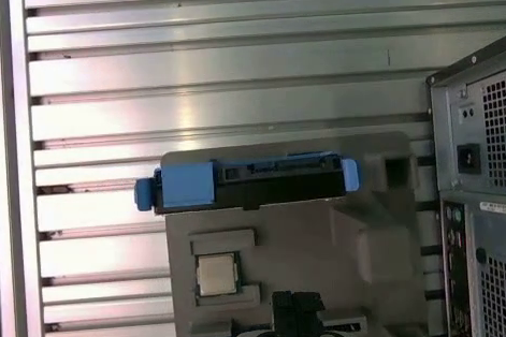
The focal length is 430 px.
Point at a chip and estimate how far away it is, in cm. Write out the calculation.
Location: (212, 273)
Opposite edges: (197, 277), (238, 272)
Size in pixels = √((238 − 197)² + (277 − 272)²) = 41 px
True size ≈ 3.4 cm
Depth = focal length × true size / size in pixels = 430 × 3.4 / 41 = 35.7 cm
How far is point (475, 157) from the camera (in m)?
0.329
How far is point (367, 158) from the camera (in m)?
0.373
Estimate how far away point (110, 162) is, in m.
0.377
